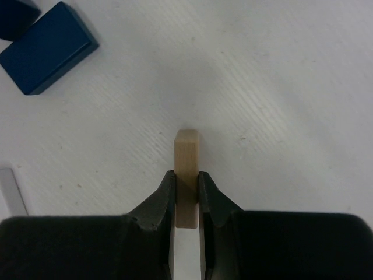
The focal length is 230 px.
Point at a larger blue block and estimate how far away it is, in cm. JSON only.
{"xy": [48, 48], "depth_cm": 14.3}
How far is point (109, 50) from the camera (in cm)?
15.1
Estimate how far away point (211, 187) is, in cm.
11.2
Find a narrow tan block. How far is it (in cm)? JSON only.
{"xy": [187, 150], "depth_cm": 13.3}
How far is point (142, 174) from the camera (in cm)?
17.3
